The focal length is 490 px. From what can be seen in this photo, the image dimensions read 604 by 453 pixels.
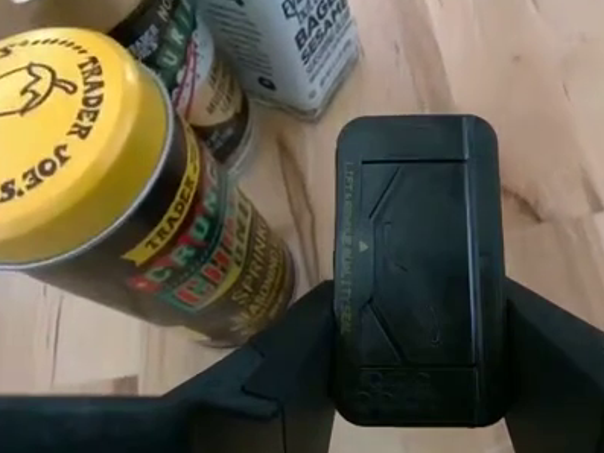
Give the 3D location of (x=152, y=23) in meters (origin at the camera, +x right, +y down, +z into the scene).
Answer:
(-0.041, -0.056, 0.142)

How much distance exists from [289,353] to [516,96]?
0.552 ft

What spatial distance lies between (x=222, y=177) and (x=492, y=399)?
0.280ft

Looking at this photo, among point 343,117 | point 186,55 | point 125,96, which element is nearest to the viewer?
point 125,96

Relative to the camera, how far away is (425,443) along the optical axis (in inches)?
6.04

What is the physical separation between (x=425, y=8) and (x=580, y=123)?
3.63 inches

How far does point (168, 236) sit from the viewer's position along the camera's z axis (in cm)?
11.3

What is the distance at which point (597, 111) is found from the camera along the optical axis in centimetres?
18.0

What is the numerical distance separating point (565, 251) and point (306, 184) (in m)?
0.102

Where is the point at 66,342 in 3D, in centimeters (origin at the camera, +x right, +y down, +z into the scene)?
(-8.9, 4.4, 20.3)

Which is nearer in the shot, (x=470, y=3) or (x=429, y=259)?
(x=429, y=259)

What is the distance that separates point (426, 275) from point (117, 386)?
0.477 feet

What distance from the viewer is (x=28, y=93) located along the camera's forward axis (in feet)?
0.322

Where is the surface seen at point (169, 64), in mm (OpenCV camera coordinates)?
(-39, -49, 153)

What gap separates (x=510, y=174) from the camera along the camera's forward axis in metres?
0.180

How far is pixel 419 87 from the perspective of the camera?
20.7 centimetres

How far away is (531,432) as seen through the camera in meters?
0.078

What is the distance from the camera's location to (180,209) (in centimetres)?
11.2

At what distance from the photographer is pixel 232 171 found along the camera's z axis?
0.205m

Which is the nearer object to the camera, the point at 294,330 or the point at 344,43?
the point at 294,330

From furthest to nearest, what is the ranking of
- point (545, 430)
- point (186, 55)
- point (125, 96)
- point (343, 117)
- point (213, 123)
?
point (343, 117), point (213, 123), point (186, 55), point (125, 96), point (545, 430)

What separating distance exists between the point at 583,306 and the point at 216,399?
14.2cm

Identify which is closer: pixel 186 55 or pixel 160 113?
pixel 160 113
